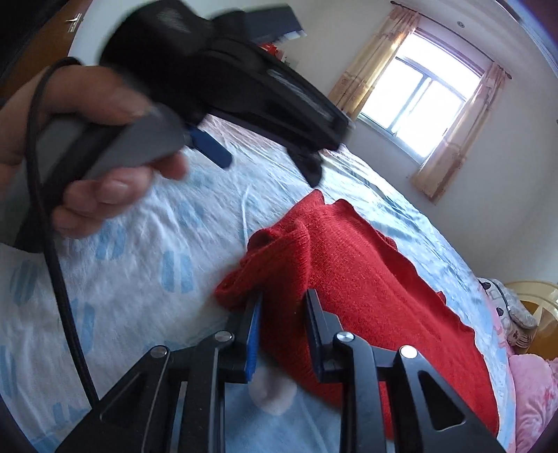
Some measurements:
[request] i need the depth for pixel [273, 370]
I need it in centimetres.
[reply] Close to 10.1 cm.
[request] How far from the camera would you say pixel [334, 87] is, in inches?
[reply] 70.9 in, roughly.
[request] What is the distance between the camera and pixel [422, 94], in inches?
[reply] Roughly 58.1 in from the viewpoint.
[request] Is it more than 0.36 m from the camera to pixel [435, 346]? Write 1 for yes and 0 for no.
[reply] 0
